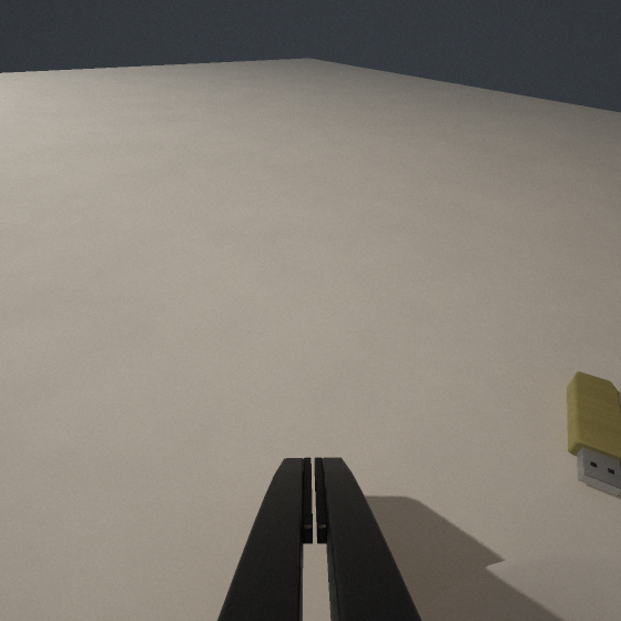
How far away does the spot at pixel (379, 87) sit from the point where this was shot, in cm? ~80.7 centimeters
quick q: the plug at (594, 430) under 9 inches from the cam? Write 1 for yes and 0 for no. 1
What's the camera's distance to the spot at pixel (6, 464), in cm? ~13.6 centimeters
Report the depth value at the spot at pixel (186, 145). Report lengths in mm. ~441 millimeters
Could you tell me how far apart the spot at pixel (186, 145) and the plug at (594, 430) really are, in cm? ~44.9 centimeters
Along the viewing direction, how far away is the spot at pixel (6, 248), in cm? ~25.1 centimeters
